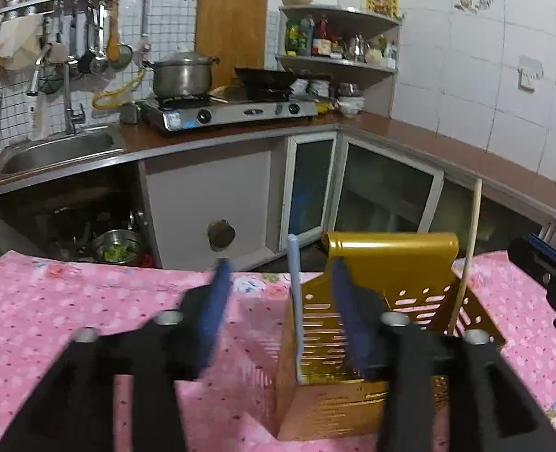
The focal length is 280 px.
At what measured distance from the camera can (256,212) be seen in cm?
128.4

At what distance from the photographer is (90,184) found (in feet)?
2.537

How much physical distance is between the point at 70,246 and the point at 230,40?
1296mm

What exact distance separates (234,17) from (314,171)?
0.939 m

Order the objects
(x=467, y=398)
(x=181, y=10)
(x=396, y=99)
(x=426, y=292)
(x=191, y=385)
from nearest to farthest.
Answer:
(x=467, y=398) → (x=426, y=292) → (x=191, y=385) → (x=181, y=10) → (x=396, y=99)

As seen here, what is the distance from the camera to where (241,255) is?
1.346m

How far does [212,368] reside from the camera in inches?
9.84

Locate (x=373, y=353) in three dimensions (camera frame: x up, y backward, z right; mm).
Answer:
(-37, -72, 27)

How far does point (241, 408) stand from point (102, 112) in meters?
1.311

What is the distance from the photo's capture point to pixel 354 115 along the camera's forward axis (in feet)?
4.948

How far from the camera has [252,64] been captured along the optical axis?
1.391 meters

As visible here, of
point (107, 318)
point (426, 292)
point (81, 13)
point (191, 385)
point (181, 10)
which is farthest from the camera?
point (181, 10)

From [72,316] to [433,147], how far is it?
1293 mm

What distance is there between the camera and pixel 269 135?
1.032m

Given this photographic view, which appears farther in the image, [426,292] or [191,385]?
[191,385]

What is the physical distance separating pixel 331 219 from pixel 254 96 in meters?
0.744

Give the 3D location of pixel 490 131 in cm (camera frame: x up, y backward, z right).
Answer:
(46.5, -112.8, 113.5)

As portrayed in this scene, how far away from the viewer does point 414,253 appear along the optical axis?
18.0cm

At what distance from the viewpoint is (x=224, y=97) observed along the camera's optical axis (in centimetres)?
118.2

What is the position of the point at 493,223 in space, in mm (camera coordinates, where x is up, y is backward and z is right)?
(-15, -861, 829)

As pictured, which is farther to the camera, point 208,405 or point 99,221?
point 99,221

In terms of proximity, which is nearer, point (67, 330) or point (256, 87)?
point (67, 330)

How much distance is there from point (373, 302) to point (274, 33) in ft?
5.728
